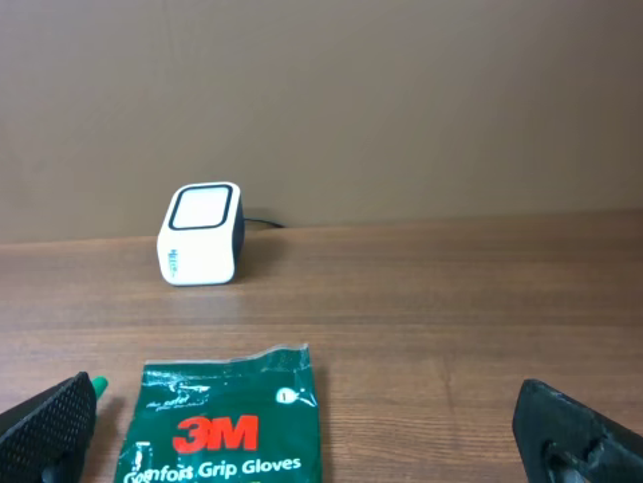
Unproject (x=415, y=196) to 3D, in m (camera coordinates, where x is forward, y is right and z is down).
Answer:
(0.618, 0.132, -0.063)

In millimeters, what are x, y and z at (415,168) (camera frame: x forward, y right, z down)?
(600, 129, -100)

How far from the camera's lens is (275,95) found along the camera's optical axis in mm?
565

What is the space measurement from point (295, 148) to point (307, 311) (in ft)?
0.818

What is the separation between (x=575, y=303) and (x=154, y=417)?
39.0 centimetres

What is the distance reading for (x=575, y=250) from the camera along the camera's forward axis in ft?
1.711

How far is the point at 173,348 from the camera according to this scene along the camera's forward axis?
1.347 ft

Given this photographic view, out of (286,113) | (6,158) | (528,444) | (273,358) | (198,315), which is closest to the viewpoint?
(528,444)

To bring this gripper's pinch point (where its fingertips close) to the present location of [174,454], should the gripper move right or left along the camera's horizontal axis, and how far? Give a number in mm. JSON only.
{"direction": "left", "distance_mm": 93}

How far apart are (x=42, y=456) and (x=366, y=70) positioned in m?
0.544

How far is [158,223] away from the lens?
655mm

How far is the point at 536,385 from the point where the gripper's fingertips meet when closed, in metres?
0.048

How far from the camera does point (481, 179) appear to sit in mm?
602

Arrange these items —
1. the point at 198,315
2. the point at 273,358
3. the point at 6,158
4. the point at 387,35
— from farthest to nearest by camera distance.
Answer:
1. the point at 6,158
2. the point at 387,35
3. the point at 198,315
4. the point at 273,358

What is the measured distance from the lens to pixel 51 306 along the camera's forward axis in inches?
19.46

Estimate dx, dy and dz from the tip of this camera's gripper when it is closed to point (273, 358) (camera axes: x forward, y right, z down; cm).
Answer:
(26.1, -3.6, 6.2)

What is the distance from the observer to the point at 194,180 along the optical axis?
0.622 metres

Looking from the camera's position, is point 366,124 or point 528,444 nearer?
point 528,444

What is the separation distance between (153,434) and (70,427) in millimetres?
244

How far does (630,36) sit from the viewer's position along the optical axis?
517 mm

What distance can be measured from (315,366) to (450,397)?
111mm

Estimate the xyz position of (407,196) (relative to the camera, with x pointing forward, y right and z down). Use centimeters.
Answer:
(61.9, 12.1, -6.4)

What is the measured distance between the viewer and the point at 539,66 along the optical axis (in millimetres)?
535

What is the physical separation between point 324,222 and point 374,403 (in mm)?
348

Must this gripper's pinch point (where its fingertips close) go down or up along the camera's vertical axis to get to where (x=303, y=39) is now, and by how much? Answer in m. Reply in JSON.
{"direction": "up", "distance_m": 0.283}

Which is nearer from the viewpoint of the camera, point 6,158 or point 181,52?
point 181,52

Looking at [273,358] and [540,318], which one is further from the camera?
[540,318]
